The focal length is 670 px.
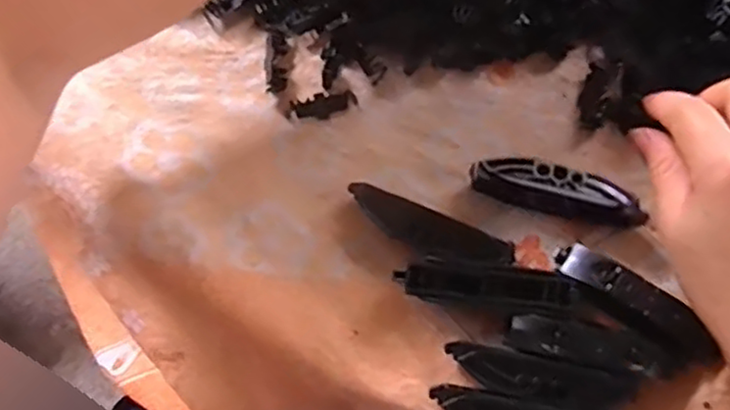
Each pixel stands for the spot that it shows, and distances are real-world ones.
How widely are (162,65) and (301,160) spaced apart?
88 mm

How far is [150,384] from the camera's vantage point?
39.5cm

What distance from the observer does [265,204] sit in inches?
12.74

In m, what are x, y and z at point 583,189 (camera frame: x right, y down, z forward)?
(0.100, -0.007, 0.301)

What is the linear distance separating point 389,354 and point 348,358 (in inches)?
0.73

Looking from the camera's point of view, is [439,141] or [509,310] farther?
[439,141]

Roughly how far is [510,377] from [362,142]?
130mm

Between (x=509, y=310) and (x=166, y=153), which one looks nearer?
(x=509, y=310)

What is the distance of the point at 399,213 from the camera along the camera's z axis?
12.13 inches

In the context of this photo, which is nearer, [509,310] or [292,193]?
[509,310]

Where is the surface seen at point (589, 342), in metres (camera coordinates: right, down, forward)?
(0.096, 0.059, 0.283)

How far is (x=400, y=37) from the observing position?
338mm

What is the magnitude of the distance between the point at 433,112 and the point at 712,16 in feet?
0.467

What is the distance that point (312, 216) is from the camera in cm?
32.2

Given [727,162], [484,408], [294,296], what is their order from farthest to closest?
1. [294,296]
2. [484,408]
3. [727,162]

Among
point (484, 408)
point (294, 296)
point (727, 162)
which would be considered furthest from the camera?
point (294, 296)

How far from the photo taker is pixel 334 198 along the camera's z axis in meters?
0.324

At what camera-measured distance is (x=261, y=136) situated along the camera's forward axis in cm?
33.4

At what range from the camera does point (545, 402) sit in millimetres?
282

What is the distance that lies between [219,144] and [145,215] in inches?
1.92

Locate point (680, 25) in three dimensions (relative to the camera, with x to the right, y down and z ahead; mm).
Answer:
(153, -87, 313)

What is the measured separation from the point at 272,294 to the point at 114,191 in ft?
0.292

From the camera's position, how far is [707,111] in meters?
0.278
